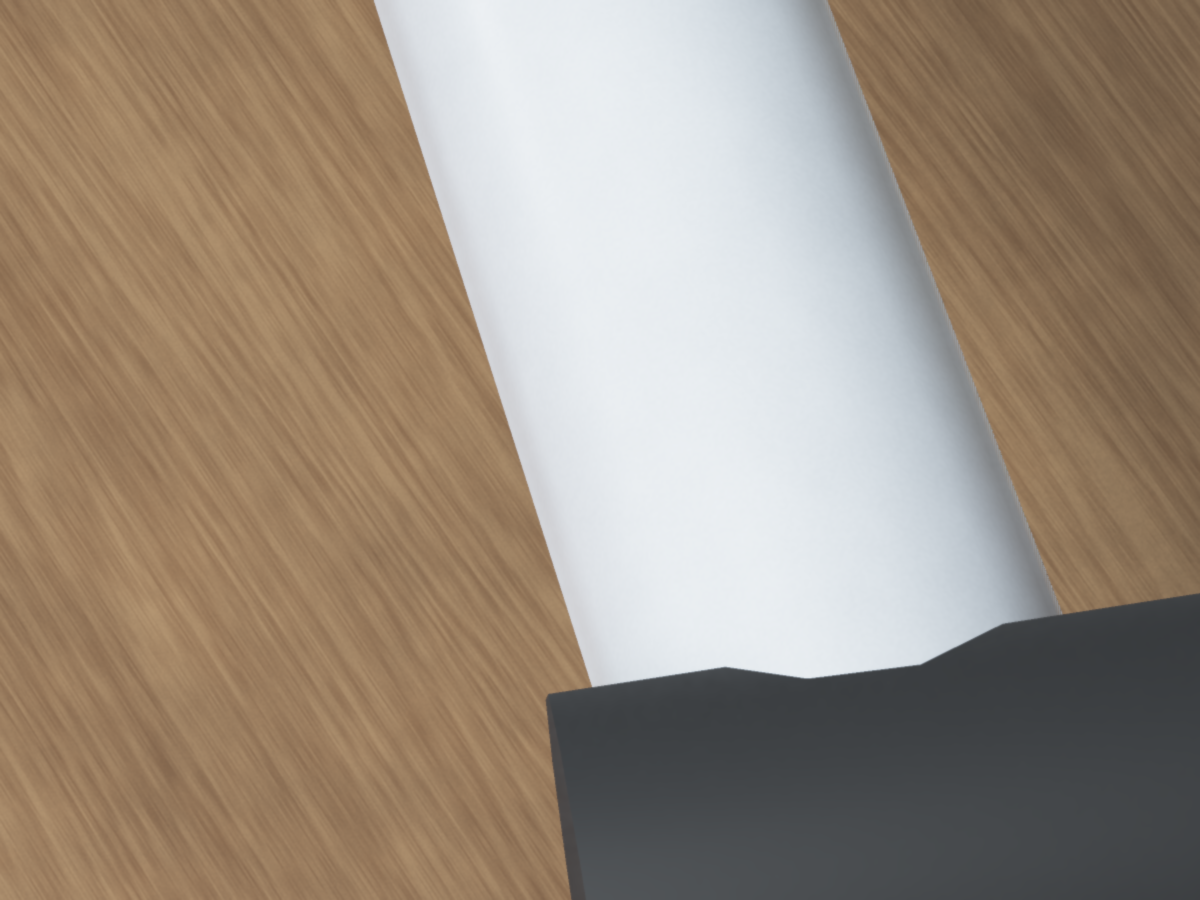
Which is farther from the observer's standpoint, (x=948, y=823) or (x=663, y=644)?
(x=663, y=644)

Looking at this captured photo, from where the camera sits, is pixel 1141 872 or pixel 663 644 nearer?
pixel 1141 872

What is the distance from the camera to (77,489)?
1.222 metres

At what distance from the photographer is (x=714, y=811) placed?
617mm

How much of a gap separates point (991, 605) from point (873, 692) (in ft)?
0.091

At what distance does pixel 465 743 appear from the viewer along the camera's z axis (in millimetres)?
1198

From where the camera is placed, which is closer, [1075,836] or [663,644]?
[1075,836]

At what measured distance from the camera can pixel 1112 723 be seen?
2.041 ft

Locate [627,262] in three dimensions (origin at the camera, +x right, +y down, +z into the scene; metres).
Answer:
(0.004, -0.028, 0.679)

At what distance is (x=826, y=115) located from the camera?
2.290 feet

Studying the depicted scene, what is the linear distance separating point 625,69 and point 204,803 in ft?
1.748

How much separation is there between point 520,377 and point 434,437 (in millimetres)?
535

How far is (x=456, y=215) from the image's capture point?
28.14 inches

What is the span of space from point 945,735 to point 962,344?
24.26 inches

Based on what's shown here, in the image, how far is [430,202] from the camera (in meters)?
1.248

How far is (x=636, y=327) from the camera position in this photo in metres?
0.674

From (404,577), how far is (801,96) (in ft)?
1.742

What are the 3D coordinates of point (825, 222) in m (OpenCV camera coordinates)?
(0.034, -0.034, 0.682)

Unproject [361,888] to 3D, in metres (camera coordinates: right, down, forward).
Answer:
(-0.062, 0.114, 1.186)

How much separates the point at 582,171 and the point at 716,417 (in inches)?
1.98

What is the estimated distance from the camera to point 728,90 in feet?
2.268
